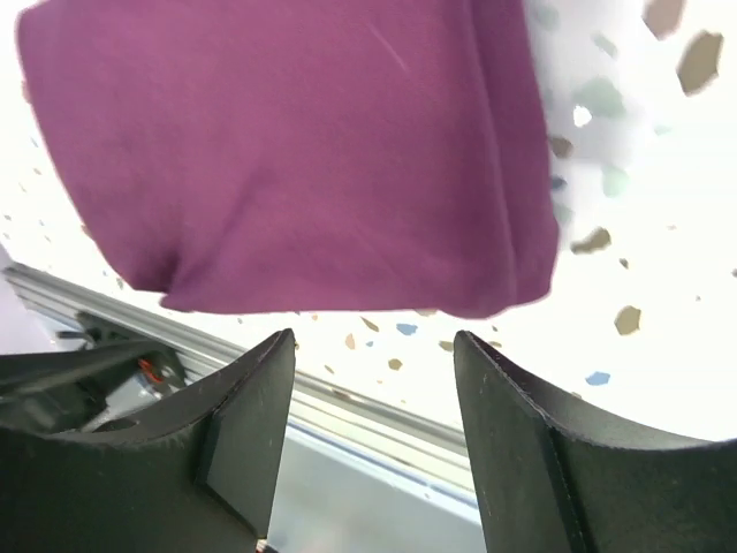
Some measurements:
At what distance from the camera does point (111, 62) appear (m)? 0.223 m
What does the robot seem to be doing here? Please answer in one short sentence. It seems to be handling or folding a cloth on a table.
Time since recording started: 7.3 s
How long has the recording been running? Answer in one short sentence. The recording has been running for 7.3 seconds.
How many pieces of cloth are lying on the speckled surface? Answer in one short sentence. There is one piece of cloth on the surface.
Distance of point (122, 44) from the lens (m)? 0.212 m
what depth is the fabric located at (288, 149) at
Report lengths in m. 0.191 m
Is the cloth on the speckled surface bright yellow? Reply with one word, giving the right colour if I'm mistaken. Purple
